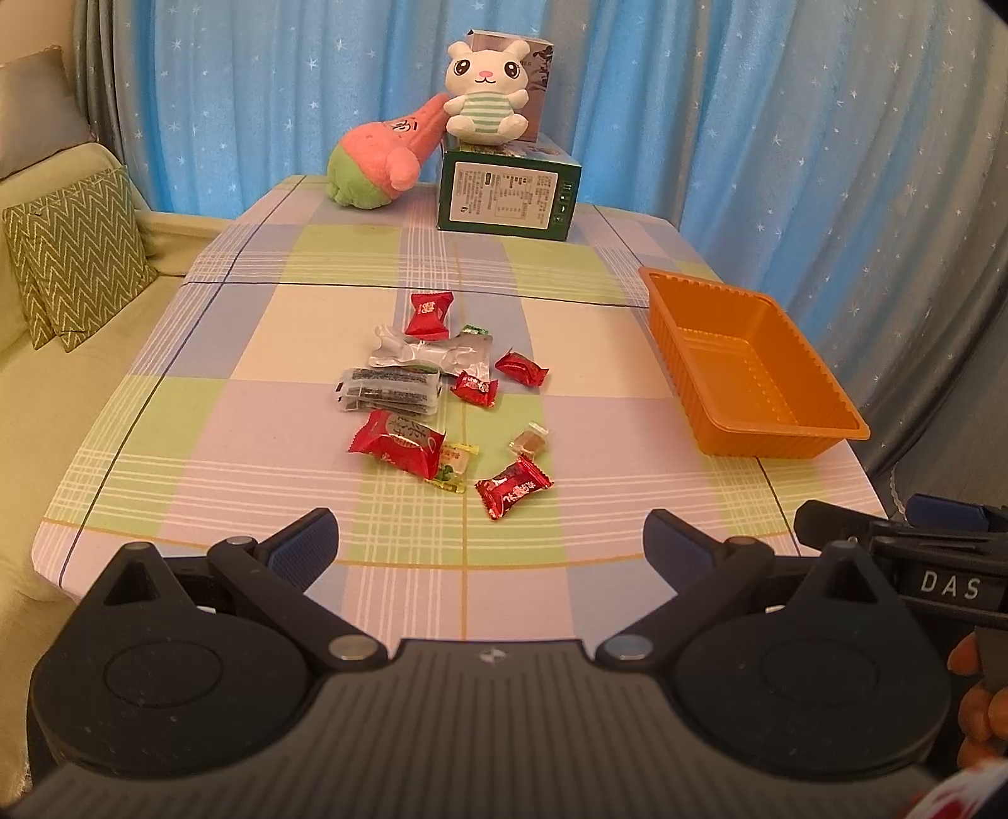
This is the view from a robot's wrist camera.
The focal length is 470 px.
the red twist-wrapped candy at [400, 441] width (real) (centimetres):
3.6
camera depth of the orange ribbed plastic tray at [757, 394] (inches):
19.9
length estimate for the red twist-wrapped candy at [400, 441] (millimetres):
63
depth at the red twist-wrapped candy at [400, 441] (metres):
0.340
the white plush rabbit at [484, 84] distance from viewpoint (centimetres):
57.9
